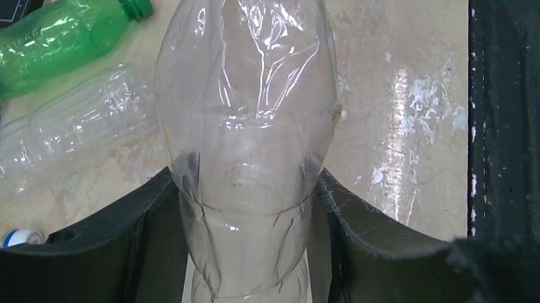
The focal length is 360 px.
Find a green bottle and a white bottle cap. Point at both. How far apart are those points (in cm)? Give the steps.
Green bottle: pixel (76, 29), depth ≈ 32.1 cm
White bottle cap: pixel (18, 236), depth ≈ 29.7 cm
Gap in the image plane ≈ 18.0 cm
Depth gap = 32.1 - 29.7 = 2.4 cm
Total distance = √(gap in the image plane² + depth gap²) = √(18.0² + 2.4²) = 18.2 cm
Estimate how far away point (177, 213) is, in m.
0.11
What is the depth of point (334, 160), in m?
0.31
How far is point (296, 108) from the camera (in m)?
0.09
